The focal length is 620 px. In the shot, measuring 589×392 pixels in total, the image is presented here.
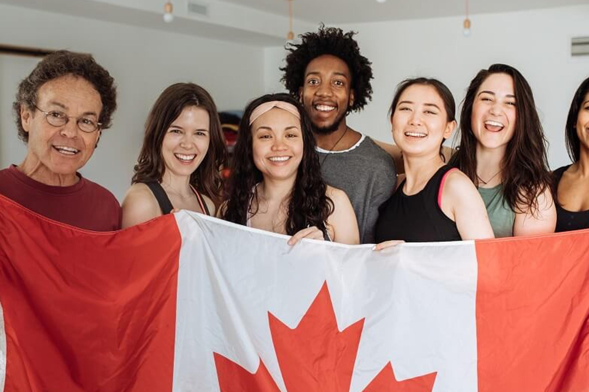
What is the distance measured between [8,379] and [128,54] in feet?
20.5

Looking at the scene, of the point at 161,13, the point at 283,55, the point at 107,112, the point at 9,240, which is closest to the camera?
the point at 9,240

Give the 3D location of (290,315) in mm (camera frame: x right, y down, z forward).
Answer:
(-11, 342, 1760)

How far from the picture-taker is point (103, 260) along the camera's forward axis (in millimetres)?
1701

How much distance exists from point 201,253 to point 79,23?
5640mm

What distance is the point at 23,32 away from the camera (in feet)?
20.1

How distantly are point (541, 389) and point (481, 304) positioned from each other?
0.90 ft

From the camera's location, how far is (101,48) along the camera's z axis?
22.7ft

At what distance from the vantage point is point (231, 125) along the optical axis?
8.13 meters

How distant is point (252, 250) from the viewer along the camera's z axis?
71.2 inches

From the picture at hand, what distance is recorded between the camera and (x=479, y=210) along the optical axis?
5.79 feet

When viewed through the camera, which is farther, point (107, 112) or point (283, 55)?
point (283, 55)

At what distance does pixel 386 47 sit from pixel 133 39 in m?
3.33

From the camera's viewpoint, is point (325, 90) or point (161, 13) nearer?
point (325, 90)

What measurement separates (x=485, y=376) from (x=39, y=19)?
5971mm

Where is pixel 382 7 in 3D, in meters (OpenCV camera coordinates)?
(1.05, -2.26, 7.39)

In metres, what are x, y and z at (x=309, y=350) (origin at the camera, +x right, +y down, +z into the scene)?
(0.04, 0.43, 1.73)

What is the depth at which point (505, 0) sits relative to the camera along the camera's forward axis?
6879 mm

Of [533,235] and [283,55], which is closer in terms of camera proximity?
[533,235]

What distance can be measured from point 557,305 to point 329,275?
0.64 meters

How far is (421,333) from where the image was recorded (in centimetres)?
170

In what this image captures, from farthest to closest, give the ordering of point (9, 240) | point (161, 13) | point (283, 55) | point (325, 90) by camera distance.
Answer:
1. point (283, 55)
2. point (161, 13)
3. point (325, 90)
4. point (9, 240)

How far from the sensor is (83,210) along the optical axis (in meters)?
1.76
